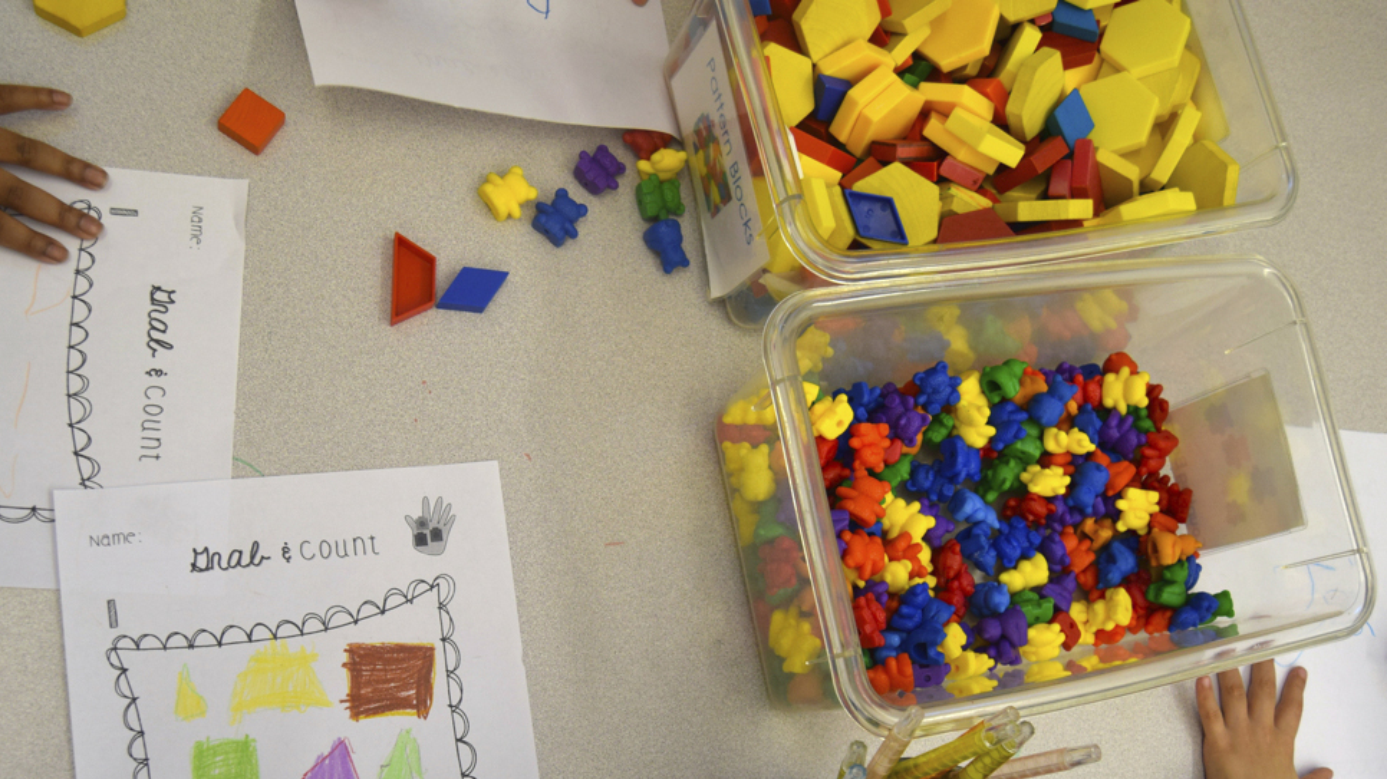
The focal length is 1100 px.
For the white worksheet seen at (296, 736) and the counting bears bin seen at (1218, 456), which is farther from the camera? the counting bears bin
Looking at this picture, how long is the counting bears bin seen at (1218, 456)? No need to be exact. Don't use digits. thirty-one centimetres
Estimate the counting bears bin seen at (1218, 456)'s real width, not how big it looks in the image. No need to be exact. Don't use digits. twenty-two centimetres
